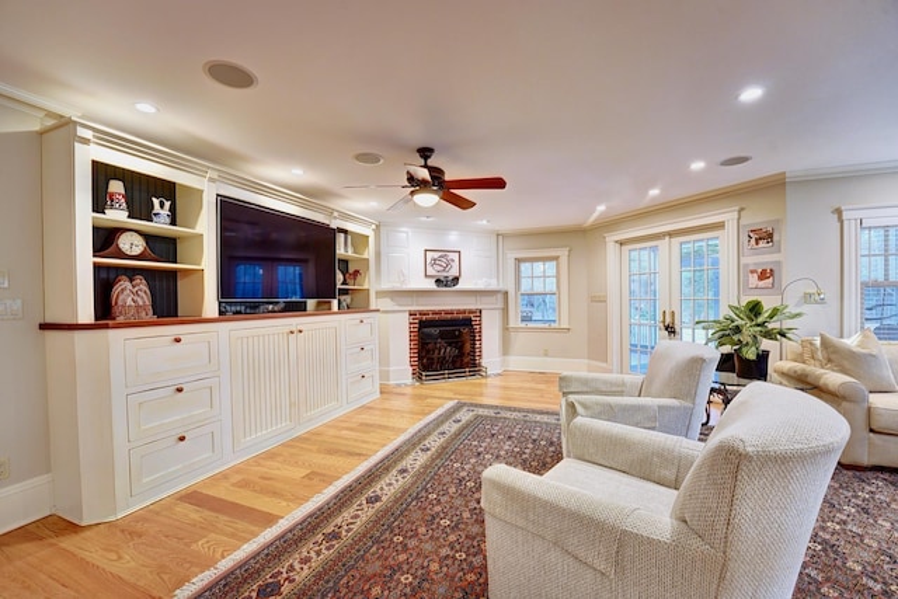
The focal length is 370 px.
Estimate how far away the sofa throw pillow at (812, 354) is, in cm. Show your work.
Edges: (810, 337), (815, 366)
True span ≈ 24.6 cm
Apparent span = √((815 - 810)² + (366 - 337)²) = 29 px
Distance = focal length × true span / apparent span = 370 × 24.6 / 29 = 313.9 cm
